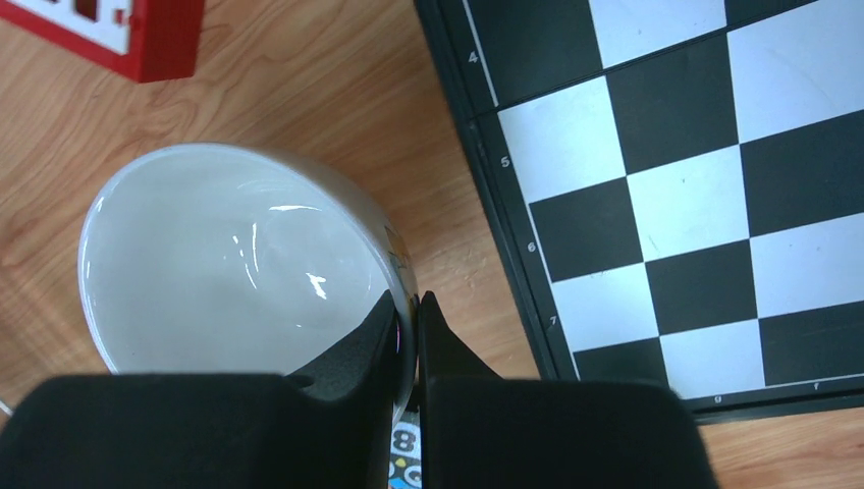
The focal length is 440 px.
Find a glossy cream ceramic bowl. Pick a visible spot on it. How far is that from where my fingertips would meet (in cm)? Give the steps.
Where the fingertips would meet: at (410, 299), depth ≈ 14.9 cm
Glossy cream ceramic bowl: at (244, 257), depth ≈ 17.9 cm
Forward = object depth - fingertip depth = 17.9 - 14.9 = 3.0 cm
Right of the fingertips ≈ -6.9 cm
Down from the fingertips ≈ -1.3 cm
Straight-line distance = sqrt(forward^2 + right^2 + down^2) = sqrt(3.0^2 + (-6.9)^2 + (-1.3)^2) = 7.6 cm
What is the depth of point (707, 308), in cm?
16.8
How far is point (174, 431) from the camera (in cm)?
3.1
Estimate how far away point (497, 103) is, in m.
0.150
